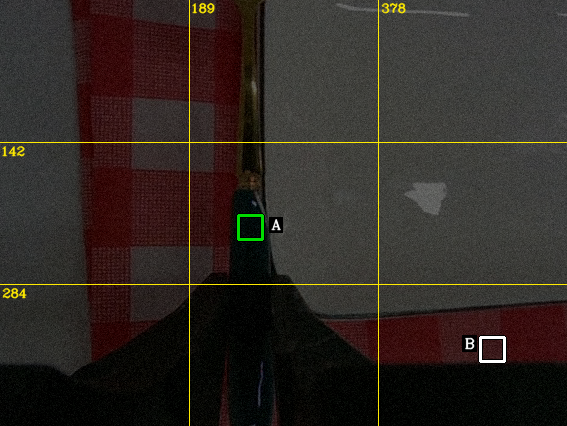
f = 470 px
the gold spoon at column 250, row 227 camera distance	0.138 meters
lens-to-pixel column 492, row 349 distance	0.208 meters
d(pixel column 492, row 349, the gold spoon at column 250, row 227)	0.138 meters
